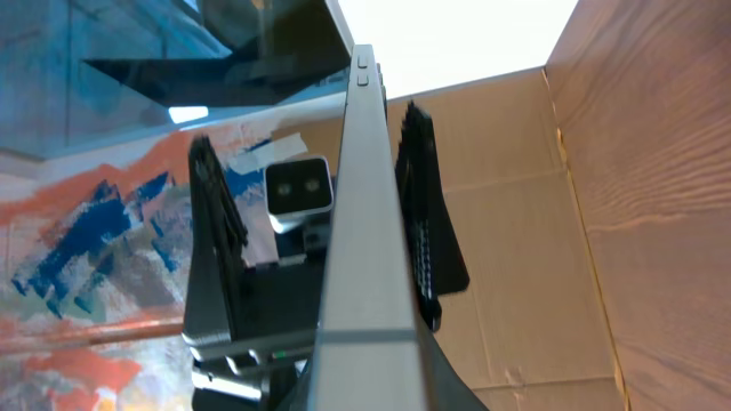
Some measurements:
Prompt: The point at (651,365) is how far from the camera? Give it in mm.
Response: Approximately 531 mm.

Prompt: Of the point at (271,77) and the point at (143,206), which sits deeper in the scene?
Response: The point at (143,206).

Prompt: Depth to the point at (460,363), please. Give it in mm.
Response: Approximately 706 mm.

Prompt: How far from the camera would you say the point at (620,87) is? Give it in mm.
Response: Approximately 489 mm.

Prompt: What depth does the camera see the point at (90,133) at? Give it in mm.
Response: Approximately 871 mm.

